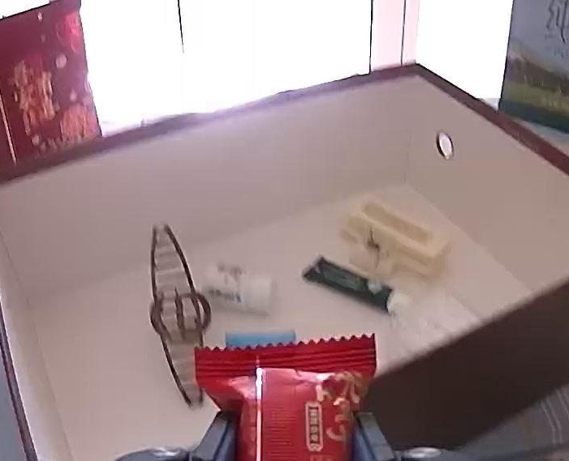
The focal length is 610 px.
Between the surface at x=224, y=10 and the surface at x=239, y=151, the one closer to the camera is the surface at x=239, y=151.
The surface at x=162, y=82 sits 69.7in from the camera.
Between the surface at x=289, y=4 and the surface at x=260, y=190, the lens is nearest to the surface at x=260, y=190.
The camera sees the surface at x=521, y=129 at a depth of 15.3in.
